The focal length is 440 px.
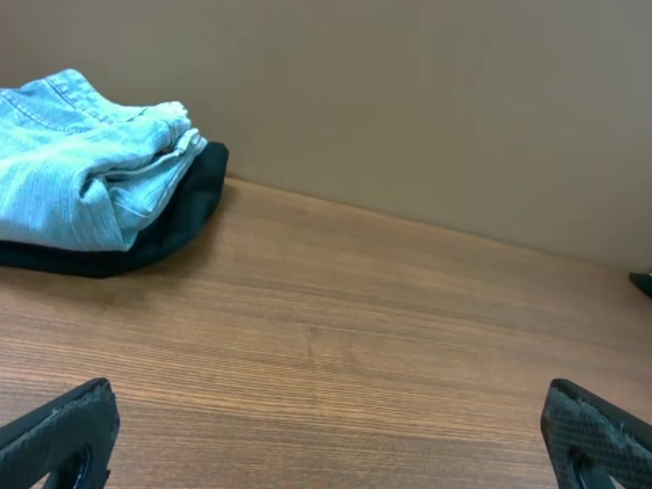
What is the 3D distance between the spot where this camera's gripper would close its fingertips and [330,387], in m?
0.252

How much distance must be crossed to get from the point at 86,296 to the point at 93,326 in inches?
1.34

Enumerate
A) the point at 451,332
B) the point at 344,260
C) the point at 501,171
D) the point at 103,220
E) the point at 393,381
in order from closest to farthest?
1. the point at 103,220
2. the point at 393,381
3. the point at 451,332
4. the point at 344,260
5. the point at 501,171

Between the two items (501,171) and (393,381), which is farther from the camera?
(501,171)

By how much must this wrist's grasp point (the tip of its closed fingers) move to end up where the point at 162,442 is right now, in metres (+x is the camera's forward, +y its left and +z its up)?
(0.166, 0.098, -0.083)

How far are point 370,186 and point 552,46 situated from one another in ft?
0.949

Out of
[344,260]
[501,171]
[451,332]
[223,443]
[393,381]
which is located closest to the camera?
[223,443]

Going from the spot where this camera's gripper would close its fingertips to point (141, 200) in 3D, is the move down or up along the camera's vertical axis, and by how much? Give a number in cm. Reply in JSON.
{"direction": "up", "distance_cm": 6.9}

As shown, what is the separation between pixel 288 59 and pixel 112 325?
366mm

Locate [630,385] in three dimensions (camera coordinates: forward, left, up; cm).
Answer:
(46.0, -32.6, -15.0)

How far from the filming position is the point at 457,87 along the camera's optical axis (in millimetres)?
563

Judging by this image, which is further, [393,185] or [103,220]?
[393,185]

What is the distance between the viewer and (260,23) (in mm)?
505

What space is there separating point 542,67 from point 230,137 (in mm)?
413

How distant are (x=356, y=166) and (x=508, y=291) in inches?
10.31

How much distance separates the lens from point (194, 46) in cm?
51.5

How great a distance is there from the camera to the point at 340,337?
0.389m

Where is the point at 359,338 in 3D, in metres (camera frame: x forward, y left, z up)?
(0.395, -0.030, -0.085)

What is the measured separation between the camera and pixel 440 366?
1.301ft

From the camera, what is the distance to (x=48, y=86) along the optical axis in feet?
1.533

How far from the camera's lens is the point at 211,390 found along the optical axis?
0.992ft

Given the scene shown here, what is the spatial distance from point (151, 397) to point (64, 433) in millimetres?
227

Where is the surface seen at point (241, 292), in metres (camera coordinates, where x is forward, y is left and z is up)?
(0.403, 0.077, -0.044)

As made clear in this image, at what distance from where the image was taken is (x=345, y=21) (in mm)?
509

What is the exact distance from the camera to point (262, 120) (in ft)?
1.870

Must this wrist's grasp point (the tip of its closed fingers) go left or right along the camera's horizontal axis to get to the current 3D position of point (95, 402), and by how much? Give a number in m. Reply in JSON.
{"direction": "left", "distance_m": 0.046}

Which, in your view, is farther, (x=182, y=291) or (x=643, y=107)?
(x=643, y=107)
